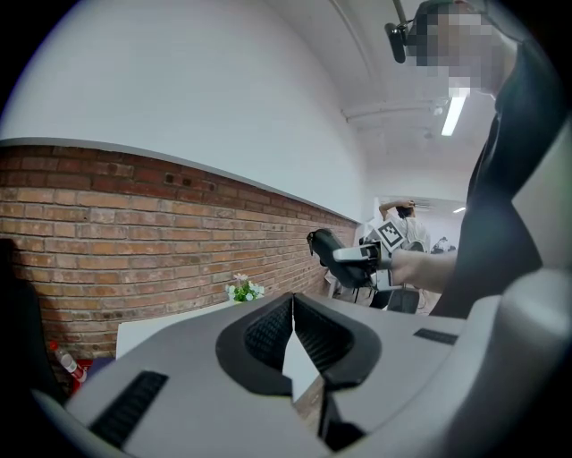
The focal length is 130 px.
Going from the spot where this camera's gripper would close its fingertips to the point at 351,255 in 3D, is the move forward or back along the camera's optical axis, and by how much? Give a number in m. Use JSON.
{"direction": "forward", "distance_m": 0.146}

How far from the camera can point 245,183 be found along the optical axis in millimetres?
738

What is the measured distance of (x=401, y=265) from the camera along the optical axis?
24.2 cm

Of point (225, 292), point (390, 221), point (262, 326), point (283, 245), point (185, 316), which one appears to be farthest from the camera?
point (283, 245)

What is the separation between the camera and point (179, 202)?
492mm

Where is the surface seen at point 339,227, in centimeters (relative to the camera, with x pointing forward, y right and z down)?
(206.2, 80.9, -0.7)

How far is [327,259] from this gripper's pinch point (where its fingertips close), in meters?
0.206

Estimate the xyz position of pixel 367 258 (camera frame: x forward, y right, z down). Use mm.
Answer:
(255, 166, 62)

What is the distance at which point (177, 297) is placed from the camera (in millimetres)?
499

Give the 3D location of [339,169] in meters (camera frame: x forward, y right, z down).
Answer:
(1.440, 0.592, -0.679)

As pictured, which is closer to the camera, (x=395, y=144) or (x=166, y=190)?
(x=166, y=190)

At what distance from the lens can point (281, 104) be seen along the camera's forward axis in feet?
2.190

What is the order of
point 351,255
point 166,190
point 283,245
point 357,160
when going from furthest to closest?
1. point 357,160
2. point 283,245
3. point 166,190
4. point 351,255

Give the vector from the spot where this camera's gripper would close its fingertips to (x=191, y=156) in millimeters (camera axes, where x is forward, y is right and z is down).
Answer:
(283, -353, -309)

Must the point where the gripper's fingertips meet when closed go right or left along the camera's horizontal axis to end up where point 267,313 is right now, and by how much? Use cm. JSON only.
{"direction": "left", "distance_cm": 2.1}

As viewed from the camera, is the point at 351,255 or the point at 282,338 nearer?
the point at 282,338

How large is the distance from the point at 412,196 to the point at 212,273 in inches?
138.46

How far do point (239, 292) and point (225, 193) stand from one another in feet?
1.663

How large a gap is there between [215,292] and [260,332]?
0.764m

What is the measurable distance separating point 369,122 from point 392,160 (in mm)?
1148

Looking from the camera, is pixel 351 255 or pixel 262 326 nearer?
pixel 262 326

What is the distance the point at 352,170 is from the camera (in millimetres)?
1895

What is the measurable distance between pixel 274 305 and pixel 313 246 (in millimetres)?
247

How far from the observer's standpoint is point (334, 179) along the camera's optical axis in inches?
53.48

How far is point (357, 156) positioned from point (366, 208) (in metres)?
1.236

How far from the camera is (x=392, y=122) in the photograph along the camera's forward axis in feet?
5.393

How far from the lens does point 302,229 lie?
125.0 cm
